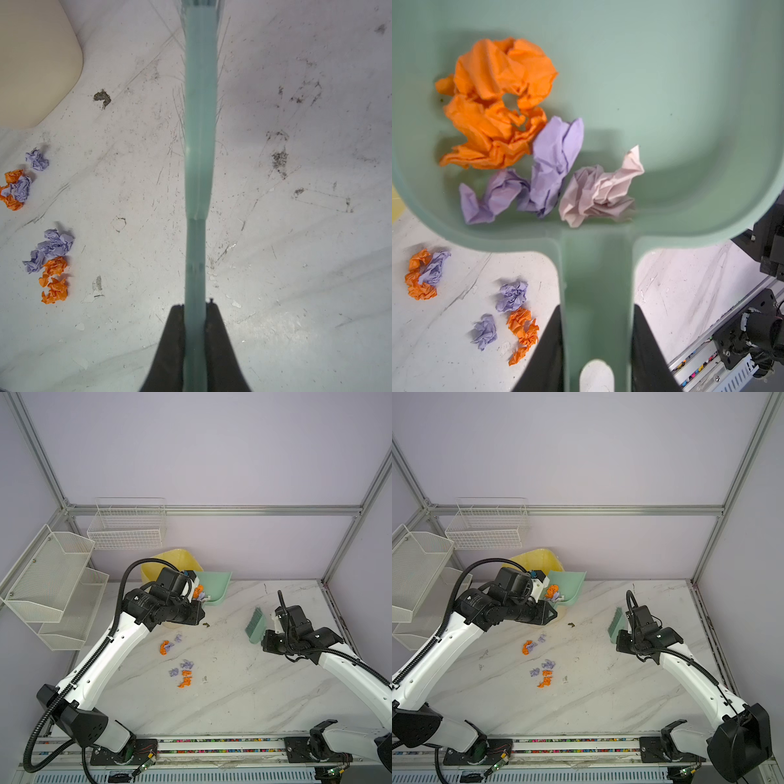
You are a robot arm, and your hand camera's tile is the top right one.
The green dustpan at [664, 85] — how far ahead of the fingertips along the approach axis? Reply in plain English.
The axial distance from the jaws to the green dustpan at [664, 85] is 1.7 in.

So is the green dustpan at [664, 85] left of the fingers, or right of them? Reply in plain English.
Relative to the gripper, the green dustpan at [664, 85] is on the right.

